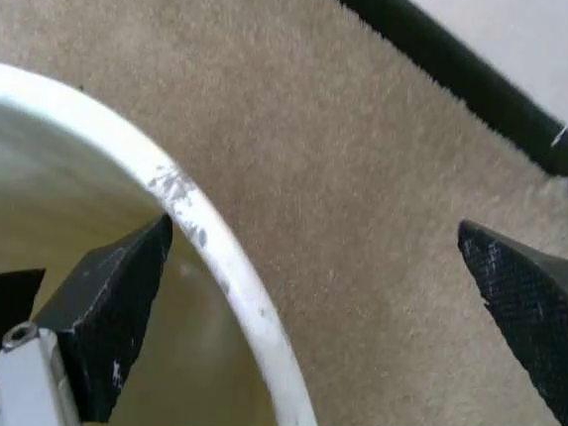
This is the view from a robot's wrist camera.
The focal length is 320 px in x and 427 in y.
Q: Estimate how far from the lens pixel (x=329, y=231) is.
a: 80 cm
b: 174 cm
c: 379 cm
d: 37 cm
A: d
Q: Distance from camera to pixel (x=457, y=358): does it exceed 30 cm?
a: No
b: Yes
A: b
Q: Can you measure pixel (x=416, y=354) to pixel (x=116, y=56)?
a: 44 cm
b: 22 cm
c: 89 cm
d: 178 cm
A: a
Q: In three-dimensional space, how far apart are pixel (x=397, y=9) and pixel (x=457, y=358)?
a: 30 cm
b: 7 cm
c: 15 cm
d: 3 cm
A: a
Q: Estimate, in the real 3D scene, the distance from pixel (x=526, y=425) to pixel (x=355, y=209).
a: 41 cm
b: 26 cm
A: b
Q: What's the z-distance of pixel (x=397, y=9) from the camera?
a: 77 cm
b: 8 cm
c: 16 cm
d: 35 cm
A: d
